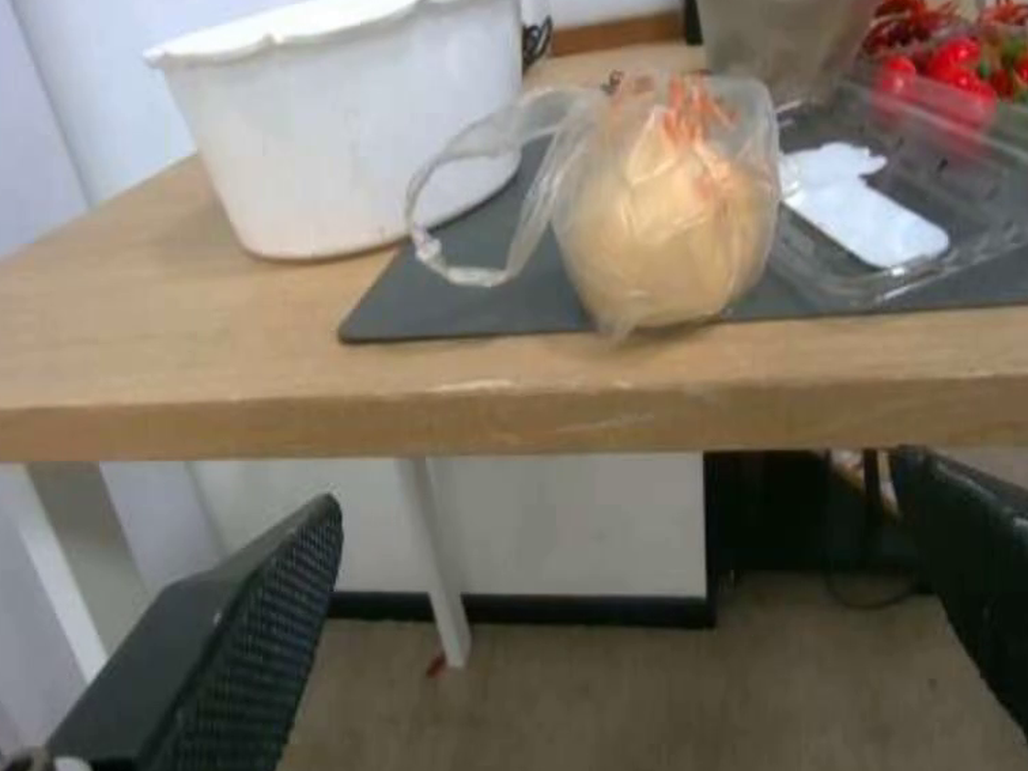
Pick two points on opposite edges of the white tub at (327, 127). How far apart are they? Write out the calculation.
Actual size ~ 18.5 cm
Endpoints: (203, 160), (520, 76)
Size in the image = sqrt((520 - 203)**2 + (160 - 76)**2) = 328 px
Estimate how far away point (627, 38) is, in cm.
75.5
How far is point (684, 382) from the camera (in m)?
0.23
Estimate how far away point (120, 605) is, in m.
0.48
